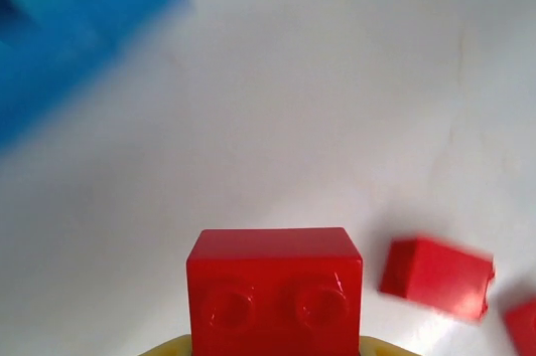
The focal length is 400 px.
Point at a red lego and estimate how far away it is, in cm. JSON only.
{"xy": [275, 294], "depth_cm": 7.1}
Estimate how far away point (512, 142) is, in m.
0.228
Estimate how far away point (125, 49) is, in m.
0.182
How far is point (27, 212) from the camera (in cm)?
19.2
